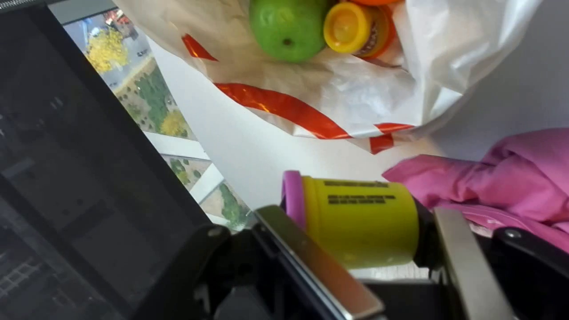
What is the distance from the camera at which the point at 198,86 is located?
49.6cm

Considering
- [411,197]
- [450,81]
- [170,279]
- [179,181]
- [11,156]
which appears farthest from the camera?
[179,181]

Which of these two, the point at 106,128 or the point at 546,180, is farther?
the point at 106,128

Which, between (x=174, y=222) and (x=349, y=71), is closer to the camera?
(x=349, y=71)

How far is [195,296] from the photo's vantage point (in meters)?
0.083

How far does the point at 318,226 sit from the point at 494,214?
0.247 metres

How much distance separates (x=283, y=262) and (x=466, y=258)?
0.181 ft

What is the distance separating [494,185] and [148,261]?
100.3cm

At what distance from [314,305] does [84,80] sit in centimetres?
110.0

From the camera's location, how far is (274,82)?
31.7 cm

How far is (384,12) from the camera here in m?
0.265

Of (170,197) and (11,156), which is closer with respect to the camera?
(11,156)

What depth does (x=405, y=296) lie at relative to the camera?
0.088m

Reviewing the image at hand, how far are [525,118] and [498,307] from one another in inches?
11.32

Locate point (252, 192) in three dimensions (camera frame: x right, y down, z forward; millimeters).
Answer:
(-62, 56, 598)

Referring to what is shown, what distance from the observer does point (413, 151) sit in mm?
374

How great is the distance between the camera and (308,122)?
1.023 ft

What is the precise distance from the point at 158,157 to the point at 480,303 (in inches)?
43.77

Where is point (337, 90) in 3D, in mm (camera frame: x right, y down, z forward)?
(49, -68, 310)

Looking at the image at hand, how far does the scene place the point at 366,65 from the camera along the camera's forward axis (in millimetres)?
295

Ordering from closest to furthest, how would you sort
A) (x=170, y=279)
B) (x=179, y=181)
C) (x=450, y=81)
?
(x=170, y=279) < (x=450, y=81) < (x=179, y=181)

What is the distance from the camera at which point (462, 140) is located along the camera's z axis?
33.7cm

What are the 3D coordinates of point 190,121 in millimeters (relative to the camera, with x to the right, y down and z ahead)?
(-165, -70, 564)
